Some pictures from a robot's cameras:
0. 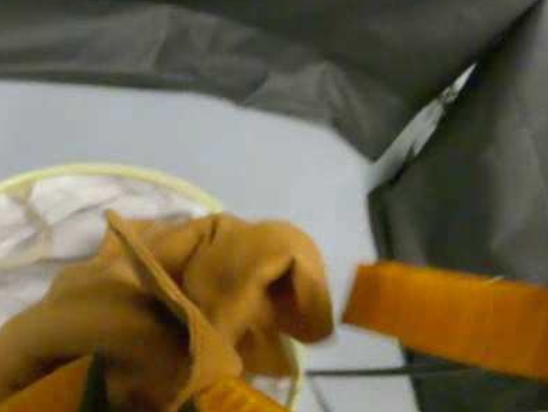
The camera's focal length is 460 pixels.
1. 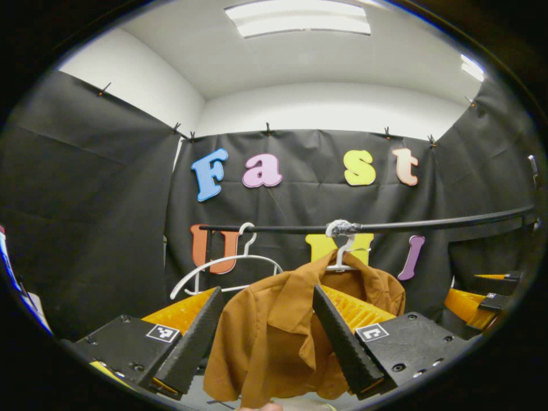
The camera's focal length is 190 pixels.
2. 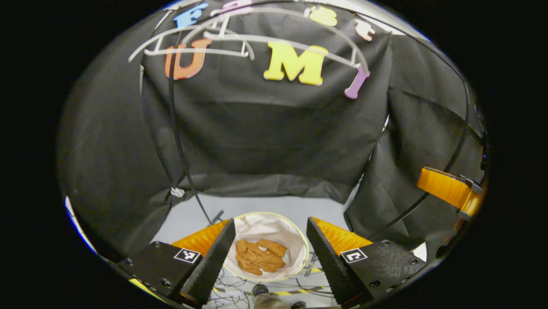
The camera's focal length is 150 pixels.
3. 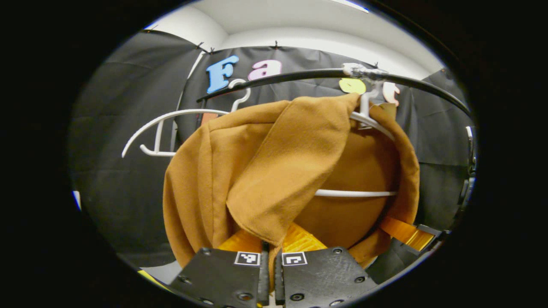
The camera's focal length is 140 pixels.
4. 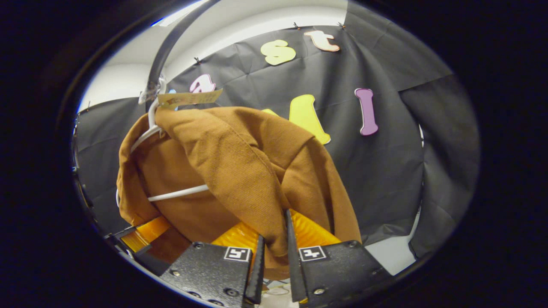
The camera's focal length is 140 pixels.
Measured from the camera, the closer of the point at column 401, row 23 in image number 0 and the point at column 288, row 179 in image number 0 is the point at column 401, row 23 in image number 0.
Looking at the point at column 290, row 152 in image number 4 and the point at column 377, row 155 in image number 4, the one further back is the point at column 377, row 155 in image number 4.
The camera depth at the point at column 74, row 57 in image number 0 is 810 mm.
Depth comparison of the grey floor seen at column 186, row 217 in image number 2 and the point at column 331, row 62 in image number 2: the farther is the grey floor seen at column 186, row 217 in image number 2.
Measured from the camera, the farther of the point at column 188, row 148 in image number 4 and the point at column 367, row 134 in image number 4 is the point at column 367, row 134 in image number 4.
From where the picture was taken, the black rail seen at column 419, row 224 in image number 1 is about 213 mm away.
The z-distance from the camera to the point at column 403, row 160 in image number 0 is 1335 mm.
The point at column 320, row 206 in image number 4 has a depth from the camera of 145 mm.
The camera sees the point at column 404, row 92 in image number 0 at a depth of 1119 mm.
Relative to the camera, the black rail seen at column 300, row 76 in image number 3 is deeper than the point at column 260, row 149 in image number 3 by 53 mm.
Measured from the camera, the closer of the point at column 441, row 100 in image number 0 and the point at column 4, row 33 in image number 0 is the point at column 4, row 33 in image number 0.
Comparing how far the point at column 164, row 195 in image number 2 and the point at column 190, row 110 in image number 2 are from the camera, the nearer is the point at column 190, row 110 in image number 2.
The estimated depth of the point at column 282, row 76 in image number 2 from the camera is 613 mm.
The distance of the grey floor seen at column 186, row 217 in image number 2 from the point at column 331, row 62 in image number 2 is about 1569 mm.
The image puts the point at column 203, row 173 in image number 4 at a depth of 102 mm.
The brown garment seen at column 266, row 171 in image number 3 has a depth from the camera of 100 mm.
